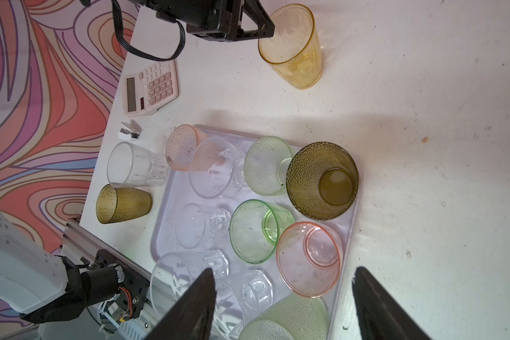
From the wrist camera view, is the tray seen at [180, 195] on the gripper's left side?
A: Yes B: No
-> A
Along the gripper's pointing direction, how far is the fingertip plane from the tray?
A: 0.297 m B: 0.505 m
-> A
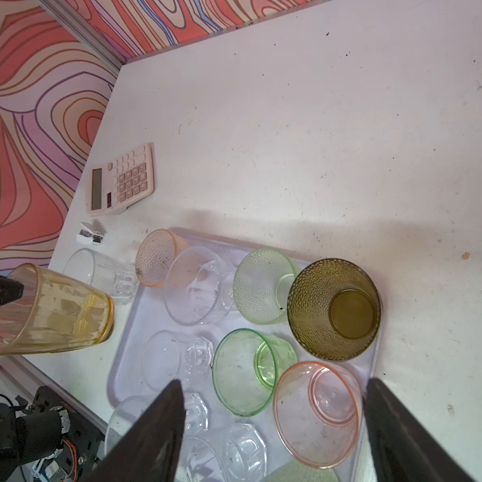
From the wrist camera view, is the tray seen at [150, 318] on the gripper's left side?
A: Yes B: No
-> A
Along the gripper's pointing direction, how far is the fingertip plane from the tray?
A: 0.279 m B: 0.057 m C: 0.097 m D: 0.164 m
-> A
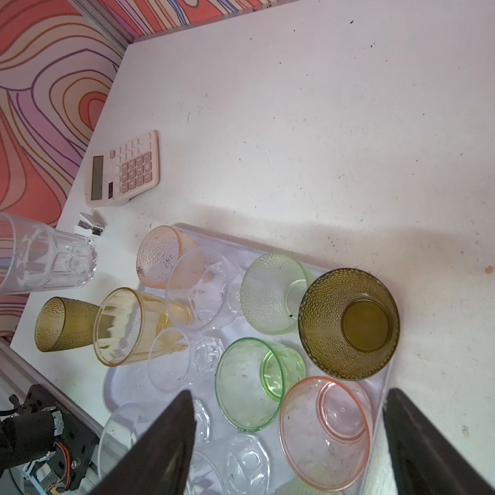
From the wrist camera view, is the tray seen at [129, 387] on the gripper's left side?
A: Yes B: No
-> A
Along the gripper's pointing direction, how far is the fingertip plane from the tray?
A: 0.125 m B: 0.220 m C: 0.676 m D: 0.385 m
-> B
